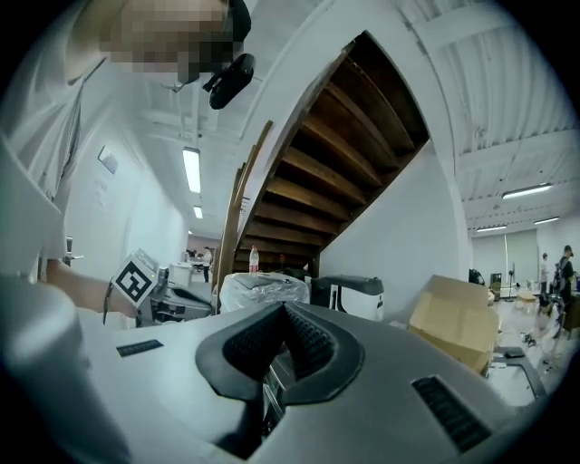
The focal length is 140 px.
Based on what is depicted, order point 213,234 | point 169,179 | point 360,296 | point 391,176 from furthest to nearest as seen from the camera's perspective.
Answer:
point 213,234 > point 169,179 > point 391,176 > point 360,296

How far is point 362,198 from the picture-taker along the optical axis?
1.412 meters

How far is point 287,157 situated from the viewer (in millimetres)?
906

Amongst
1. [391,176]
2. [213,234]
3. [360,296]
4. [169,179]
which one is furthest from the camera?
[213,234]

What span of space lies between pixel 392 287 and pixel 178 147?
3.108 meters

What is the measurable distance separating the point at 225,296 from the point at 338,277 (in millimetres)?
1004

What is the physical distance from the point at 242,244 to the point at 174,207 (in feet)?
8.441

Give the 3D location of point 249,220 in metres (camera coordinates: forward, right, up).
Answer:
(1.231, -0.349, 0.116)

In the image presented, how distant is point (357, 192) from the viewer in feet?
4.440

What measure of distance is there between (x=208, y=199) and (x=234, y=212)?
2.010 m

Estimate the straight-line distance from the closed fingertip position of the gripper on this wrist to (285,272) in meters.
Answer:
1.631

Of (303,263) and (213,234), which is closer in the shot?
(303,263)

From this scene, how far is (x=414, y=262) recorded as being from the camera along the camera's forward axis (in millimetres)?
1012

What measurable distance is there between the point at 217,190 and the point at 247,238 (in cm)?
169.9

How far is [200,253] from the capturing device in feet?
15.096

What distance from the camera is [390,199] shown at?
1.256m

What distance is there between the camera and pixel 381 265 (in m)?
1.290

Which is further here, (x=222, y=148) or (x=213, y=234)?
(x=213, y=234)

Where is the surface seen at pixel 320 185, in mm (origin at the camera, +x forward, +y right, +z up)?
(1187, 296, 435)

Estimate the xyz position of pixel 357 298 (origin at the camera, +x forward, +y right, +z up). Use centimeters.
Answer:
(99.7, 57.5, -53.9)

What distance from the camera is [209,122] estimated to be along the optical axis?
94.4 centimetres

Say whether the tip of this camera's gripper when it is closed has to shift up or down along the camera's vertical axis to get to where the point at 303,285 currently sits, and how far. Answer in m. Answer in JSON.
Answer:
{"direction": "down", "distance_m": 0.308}

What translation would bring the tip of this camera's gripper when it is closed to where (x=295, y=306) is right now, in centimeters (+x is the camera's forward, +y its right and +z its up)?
(-0.6, 1.3, -0.5)

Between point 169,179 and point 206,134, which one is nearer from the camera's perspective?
point 206,134

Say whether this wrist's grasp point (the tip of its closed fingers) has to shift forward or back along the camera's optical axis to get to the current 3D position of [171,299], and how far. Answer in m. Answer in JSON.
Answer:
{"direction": "forward", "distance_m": 0.089}

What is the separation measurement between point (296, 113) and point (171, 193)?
3113mm

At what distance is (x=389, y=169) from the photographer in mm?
1179
